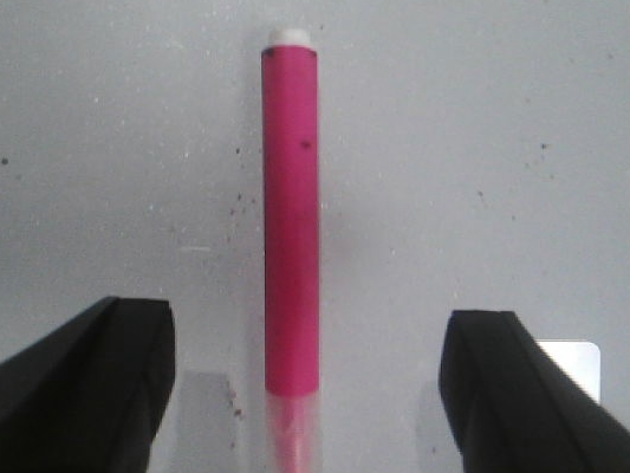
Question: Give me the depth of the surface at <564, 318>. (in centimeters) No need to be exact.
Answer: 18 centimeters

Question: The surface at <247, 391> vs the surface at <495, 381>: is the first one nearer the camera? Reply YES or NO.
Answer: NO

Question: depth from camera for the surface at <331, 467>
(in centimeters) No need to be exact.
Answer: 18 centimeters

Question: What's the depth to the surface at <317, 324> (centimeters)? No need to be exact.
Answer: 17 centimeters

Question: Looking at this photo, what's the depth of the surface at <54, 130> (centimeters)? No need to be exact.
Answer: 17 centimeters

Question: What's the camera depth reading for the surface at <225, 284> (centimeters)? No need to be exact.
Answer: 17 centimeters

